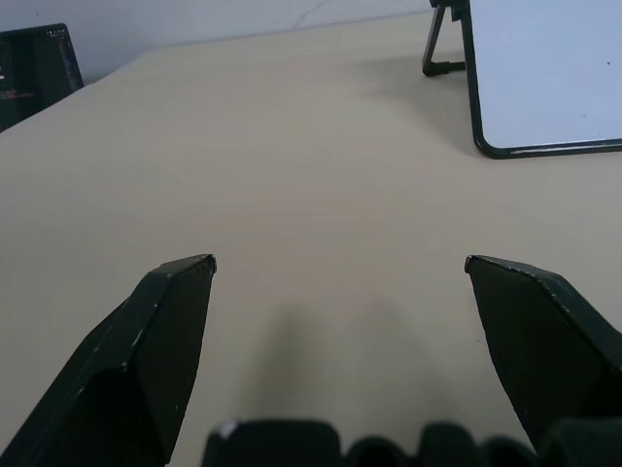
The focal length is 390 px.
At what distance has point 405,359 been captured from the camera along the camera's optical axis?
0.12 meters

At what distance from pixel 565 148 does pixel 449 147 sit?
59 millimetres

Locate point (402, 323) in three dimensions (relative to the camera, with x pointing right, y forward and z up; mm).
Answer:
(30, 129, -30)

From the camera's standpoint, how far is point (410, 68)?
13.56 inches

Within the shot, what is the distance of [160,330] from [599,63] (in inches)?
10.01

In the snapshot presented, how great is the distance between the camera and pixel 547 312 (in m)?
0.07

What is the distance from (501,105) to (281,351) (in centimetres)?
18.2

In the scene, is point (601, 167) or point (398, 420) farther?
point (601, 167)

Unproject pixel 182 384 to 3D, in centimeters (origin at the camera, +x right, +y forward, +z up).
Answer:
(-2.6, 7.6, -3.0)

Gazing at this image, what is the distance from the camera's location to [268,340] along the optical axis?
0.439 ft

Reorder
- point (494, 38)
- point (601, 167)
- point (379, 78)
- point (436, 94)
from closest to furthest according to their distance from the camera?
1. point (601, 167)
2. point (494, 38)
3. point (436, 94)
4. point (379, 78)

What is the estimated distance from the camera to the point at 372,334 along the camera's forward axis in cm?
12.9

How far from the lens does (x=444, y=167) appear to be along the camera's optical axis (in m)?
0.21

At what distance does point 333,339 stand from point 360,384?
0.79 inches

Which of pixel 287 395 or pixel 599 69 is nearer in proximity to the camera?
pixel 287 395

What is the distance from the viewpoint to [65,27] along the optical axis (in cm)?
60.4

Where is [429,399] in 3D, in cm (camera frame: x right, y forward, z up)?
(3.1, 10.1, -4.3)

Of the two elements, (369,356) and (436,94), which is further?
(436,94)

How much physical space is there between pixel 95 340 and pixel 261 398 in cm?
6.7

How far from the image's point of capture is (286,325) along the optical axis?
0.14 meters

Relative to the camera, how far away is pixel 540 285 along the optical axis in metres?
0.07

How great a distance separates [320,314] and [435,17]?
24.4 centimetres

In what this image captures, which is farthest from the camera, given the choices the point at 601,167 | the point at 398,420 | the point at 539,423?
the point at 601,167
